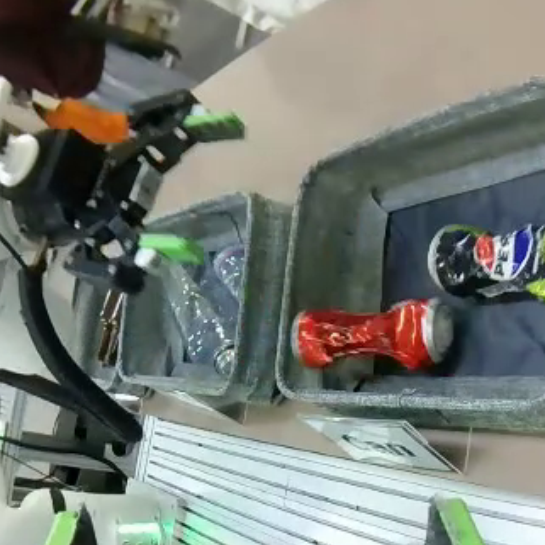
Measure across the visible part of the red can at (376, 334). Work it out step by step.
True size ~ 13.6 cm
Edges: (292, 334), (452, 334)
Size in pixels = 452 - 292 = 160 px
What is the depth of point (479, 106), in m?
0.396
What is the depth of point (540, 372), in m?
0.402
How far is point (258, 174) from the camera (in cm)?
80.4
